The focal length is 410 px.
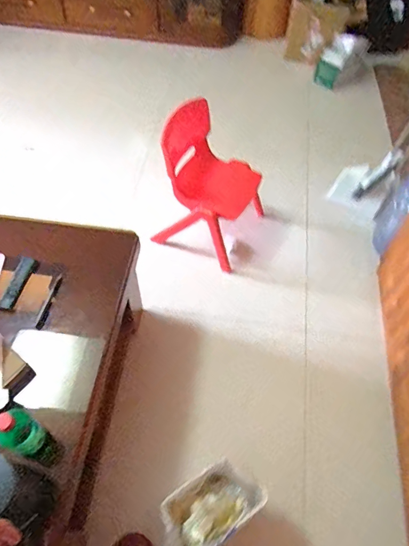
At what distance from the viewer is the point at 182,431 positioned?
5.593 ft

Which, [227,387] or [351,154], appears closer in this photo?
[227,387]

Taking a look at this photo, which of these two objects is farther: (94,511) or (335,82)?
(335,82)

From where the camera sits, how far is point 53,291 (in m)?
1.156

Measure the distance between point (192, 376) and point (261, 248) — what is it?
2.140 feet

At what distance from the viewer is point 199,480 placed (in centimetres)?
105.5

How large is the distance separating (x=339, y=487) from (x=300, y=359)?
455mm

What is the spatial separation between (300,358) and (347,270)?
2.235 feet

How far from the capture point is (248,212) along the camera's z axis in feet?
6.087

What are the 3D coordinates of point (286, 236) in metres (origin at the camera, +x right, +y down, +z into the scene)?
(0.377, -0.167, 1.876)

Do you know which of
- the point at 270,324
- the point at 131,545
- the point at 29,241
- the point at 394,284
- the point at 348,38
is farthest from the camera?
the point at 348,38

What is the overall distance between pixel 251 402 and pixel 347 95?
2010 millimetres

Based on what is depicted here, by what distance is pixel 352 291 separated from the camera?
2.040 m

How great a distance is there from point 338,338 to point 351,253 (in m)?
0.434

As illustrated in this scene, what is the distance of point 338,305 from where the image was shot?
2.064m

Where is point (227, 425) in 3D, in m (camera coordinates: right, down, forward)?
(0.092, 0.614, 1.642)

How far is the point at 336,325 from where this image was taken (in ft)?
6.756

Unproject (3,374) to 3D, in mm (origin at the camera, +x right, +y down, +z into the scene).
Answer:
(-468, 236, 955)

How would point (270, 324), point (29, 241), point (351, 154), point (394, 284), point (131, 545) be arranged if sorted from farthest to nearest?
point (351, 154) > point (270, 324) > point (394, 284) > point (29, 241) > point (131, 545)

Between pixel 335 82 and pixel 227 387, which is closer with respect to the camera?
pixel 227 387

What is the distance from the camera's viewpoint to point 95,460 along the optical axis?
125.4 centimetres

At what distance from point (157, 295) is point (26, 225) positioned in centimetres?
67.8

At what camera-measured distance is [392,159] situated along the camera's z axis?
180.4 cm
